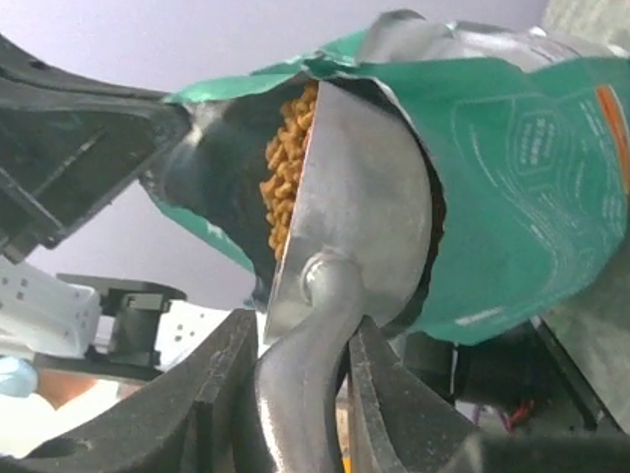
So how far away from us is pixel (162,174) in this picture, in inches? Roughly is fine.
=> approx. 11 in
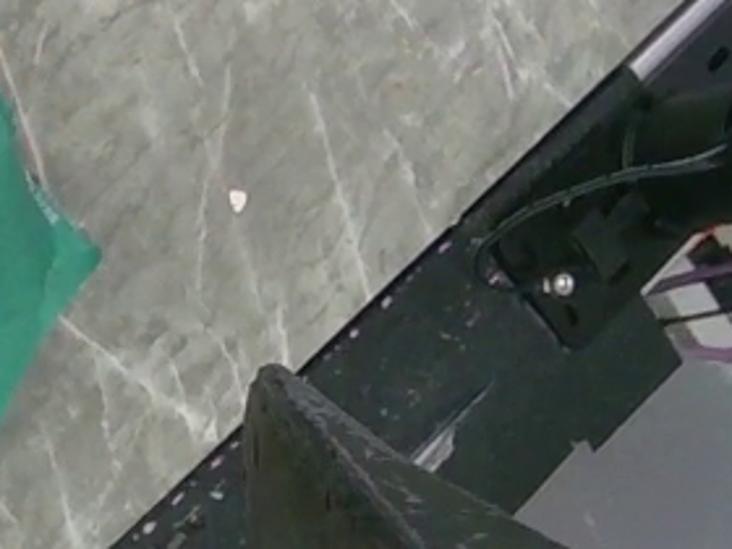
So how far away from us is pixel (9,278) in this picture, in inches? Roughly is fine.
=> approx. 14 in
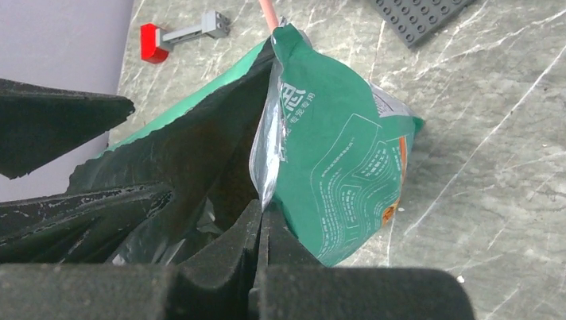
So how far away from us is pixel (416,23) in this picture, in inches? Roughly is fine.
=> approx. 17 in
